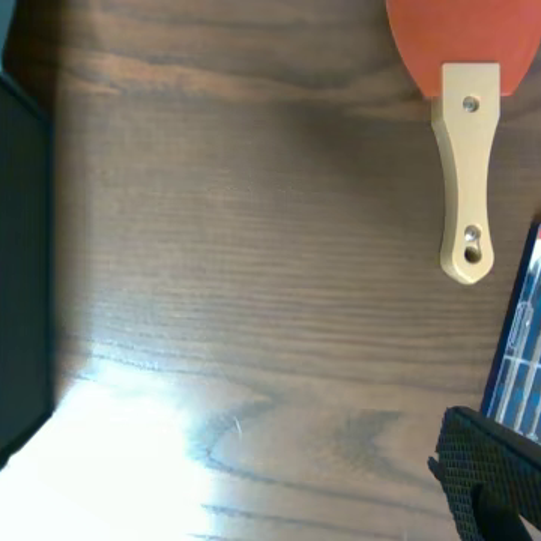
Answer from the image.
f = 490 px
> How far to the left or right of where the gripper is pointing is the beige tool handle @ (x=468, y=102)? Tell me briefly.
Close to 15 cm right.
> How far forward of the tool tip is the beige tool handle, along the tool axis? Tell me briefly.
23 cm from the fingertips.
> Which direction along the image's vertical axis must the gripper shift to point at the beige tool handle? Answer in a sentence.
Camera frame says up.
